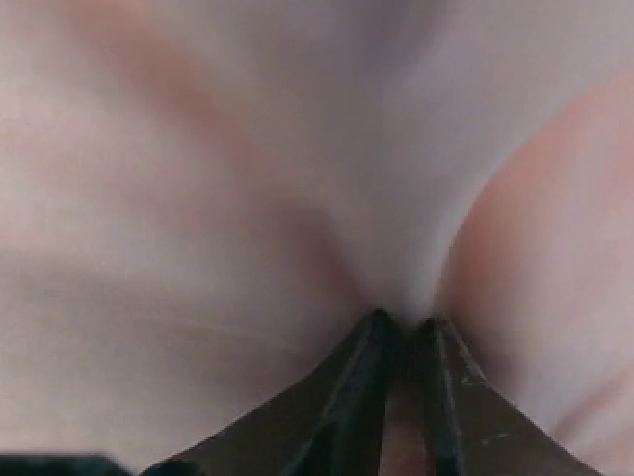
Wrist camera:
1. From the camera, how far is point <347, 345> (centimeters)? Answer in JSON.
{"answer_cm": 12.7}
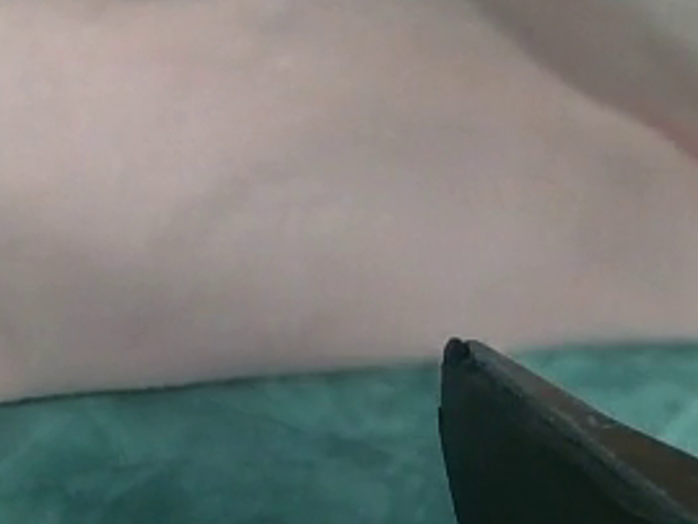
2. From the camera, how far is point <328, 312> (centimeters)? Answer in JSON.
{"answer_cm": 16.3}
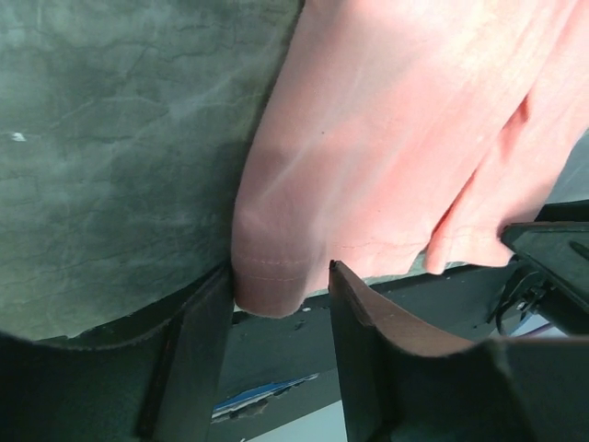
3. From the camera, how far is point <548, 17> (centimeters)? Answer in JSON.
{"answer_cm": 14.6}
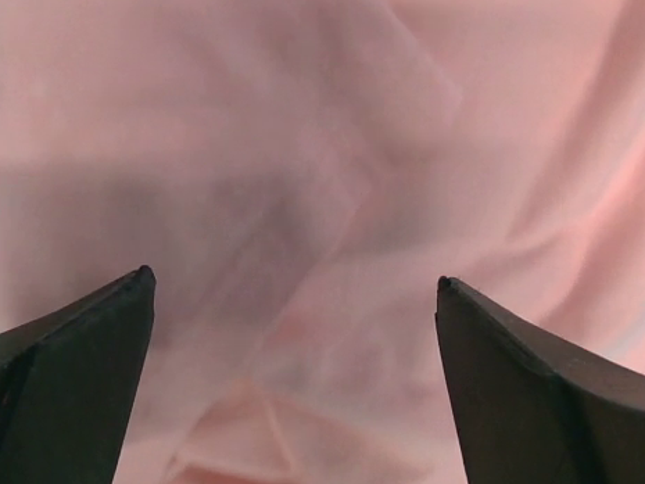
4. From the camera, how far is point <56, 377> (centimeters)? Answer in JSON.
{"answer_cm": 9.6}
